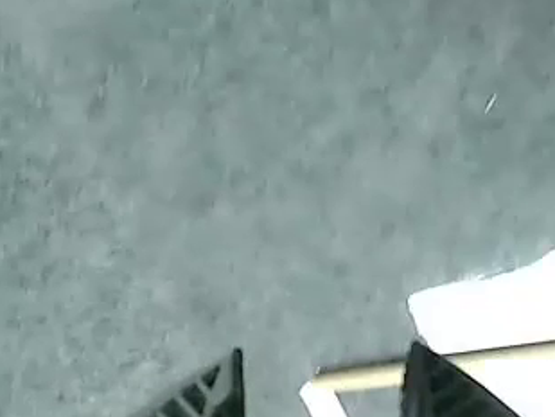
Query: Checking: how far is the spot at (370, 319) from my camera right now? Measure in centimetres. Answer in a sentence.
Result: The distance between the lens and the spot at (370, 319) is 24.2 cm.
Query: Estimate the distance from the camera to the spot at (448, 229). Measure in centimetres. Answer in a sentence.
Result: In this image, the depth of the spot at (448, 229) is roughly 22.8 cm.
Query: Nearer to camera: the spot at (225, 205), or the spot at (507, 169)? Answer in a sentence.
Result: Out of the spot at (225, 205) and the spot at (507, 169), closest to the camera is the spot at (507, 169).
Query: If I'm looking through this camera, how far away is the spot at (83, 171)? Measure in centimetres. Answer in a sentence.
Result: The camera depth at the spot at (83, 171) is 26.8 cm.
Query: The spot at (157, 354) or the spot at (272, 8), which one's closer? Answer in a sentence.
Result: The nearer to the camera, of the spot at (272, 8) and the spot at (157, 354), is the spot at (272, 8).
